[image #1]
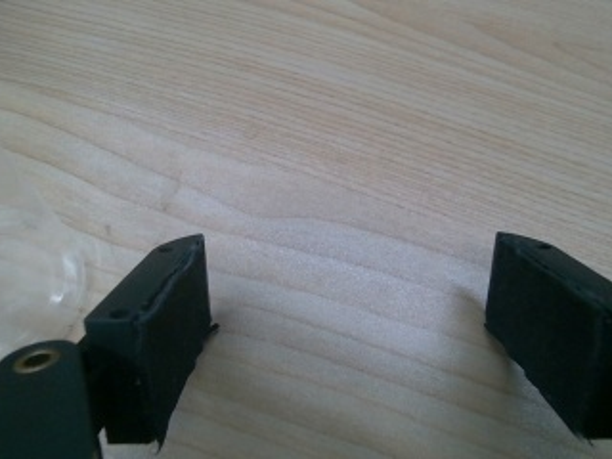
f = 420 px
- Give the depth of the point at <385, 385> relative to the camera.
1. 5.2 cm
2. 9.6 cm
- 2
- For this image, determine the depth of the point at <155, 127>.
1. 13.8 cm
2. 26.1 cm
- 1
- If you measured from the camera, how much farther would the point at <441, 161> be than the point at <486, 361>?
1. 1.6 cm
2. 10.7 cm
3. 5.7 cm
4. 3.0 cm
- 4
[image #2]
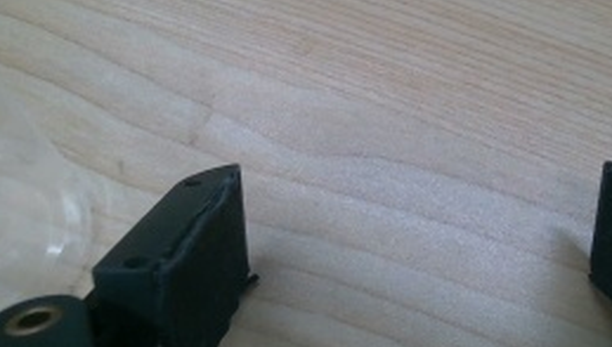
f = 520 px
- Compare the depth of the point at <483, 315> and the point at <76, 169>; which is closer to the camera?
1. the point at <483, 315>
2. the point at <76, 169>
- 1
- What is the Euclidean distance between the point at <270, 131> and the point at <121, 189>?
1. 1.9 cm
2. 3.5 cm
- 2
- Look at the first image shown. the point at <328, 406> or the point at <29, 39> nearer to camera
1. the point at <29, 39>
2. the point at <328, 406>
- 2
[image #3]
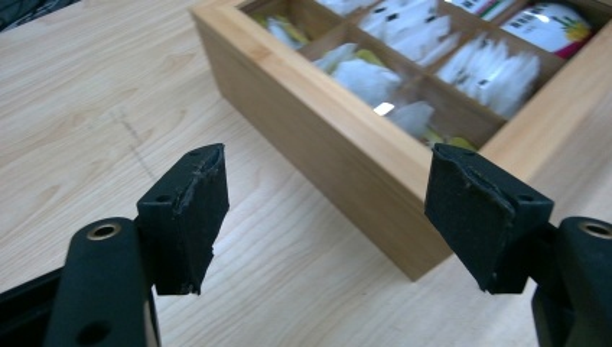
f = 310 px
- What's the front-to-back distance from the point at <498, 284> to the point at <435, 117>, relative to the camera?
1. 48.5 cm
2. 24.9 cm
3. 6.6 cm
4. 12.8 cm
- 4
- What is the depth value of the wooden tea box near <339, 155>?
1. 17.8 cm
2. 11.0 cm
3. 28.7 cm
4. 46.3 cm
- 1
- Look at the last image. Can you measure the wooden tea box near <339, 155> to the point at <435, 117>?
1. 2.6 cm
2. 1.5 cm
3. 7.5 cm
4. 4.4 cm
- 3
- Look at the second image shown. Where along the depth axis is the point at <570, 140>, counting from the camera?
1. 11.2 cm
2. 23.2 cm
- 1
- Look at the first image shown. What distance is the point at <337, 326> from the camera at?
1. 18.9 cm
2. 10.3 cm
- 2
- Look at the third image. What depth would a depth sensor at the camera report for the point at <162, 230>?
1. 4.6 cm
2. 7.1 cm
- 2
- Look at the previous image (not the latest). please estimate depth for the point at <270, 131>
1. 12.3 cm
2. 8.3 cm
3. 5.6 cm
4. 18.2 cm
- 1
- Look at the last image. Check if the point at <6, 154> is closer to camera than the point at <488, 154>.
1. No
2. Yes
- 1
